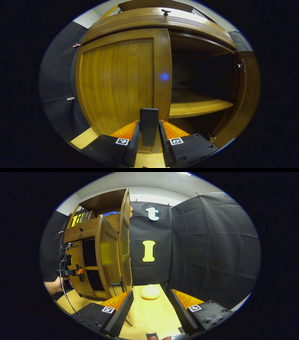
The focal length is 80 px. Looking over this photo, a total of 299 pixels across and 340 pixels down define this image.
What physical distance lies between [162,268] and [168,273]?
0.145 meters

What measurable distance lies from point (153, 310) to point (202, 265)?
65.8 cm

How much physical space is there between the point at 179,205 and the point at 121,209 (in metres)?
0.994

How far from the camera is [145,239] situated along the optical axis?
97.0 centimetres

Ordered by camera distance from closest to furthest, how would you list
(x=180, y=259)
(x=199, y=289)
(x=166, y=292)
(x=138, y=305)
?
(x=138, y=305) < (x=199, y=289) < (x=180, y=259) < (x=166, y=292)

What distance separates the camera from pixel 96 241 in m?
0.120

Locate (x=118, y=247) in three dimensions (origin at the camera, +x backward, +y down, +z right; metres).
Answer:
(-0.387, -0.066, -0.178)

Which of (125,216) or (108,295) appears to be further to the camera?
(125,216)

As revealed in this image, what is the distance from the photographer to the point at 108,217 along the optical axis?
0.350m

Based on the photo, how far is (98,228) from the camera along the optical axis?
117mm

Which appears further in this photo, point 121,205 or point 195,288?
point 195,288

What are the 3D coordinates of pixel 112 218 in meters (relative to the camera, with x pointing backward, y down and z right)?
(-0.356, -0.268, -0.230)

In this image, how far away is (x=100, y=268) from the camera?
0.431ft

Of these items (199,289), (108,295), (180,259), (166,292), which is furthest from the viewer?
(166,292)

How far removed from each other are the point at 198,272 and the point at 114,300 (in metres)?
0.825

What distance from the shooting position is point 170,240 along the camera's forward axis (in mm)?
1072

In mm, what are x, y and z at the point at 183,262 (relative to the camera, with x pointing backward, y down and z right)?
(-891, 73, 428)

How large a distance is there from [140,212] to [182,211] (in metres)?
0.619

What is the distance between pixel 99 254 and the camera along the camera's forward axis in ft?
0.421

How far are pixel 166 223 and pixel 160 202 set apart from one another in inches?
20.96

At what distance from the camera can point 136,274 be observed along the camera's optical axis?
3.319 feet

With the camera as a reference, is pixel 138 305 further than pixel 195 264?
No

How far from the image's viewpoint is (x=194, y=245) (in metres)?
0.724
